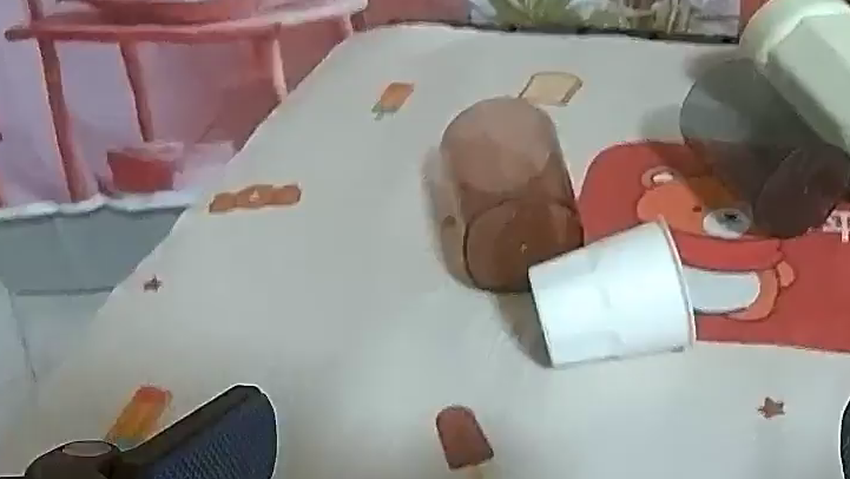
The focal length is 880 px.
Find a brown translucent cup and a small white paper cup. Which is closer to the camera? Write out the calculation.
Brown translucent cup: at (508, 196), depth ≈ 42.7 cm
Small white paper cup: at (614, 296), depth ≈ 38.3 cm
Comparison: 38.3 < 42.7
Closer: small white paper cup
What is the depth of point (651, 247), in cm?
38.8
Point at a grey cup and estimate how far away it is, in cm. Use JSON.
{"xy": [759, 137], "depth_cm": 46.1}
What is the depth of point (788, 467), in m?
0.353
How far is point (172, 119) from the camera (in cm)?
97.3
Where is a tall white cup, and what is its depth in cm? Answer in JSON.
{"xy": [848, 92], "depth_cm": 48.2}
